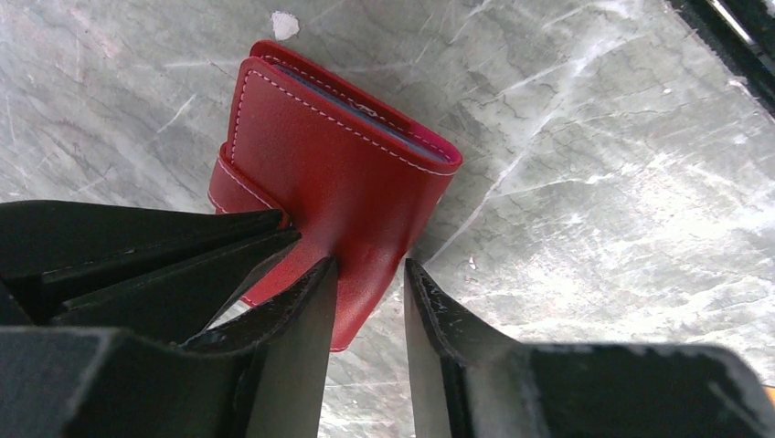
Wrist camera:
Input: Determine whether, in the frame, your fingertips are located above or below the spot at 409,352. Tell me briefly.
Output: The fingertips appear above the spot at 409,352 in the frame.
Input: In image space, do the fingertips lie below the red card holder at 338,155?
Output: Yes.
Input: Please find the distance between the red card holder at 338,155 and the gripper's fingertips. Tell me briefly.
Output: The distance separating the red card holder at 338,155 from the fingertips is 4.7 centimeters.
